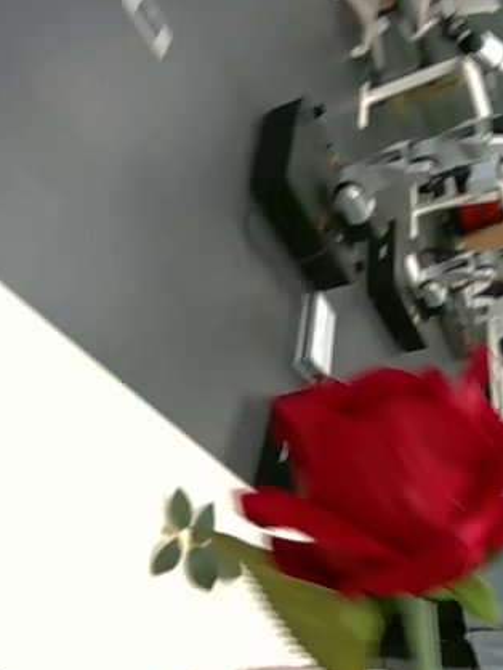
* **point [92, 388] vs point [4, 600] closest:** point [4, 600]
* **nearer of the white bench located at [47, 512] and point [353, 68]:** the white bench located at [47, 512]
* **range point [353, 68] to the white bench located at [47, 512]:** 450 cm
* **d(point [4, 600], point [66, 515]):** 9 cm
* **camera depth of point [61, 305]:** 168 cm
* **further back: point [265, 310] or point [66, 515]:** point [265, 310]
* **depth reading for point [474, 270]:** 401 cm
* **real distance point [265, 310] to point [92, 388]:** 209 cm
